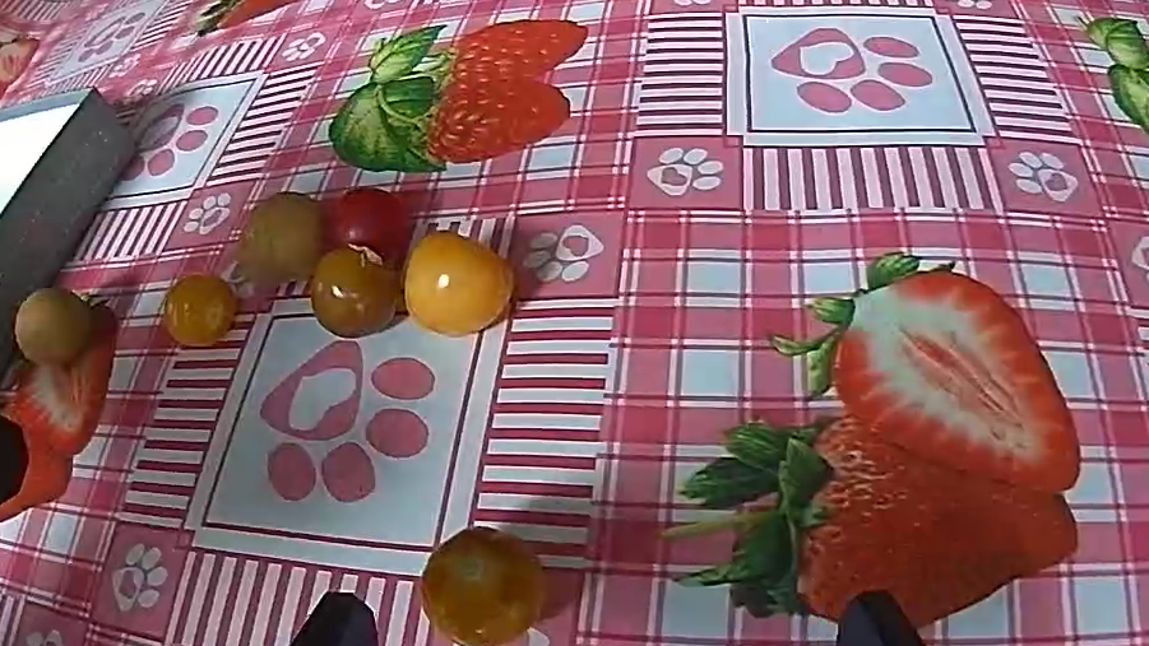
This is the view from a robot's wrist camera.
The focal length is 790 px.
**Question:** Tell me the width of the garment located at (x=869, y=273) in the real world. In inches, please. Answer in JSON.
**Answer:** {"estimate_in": null}

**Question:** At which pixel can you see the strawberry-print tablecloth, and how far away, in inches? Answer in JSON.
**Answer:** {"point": [880, 325], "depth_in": 6.6}

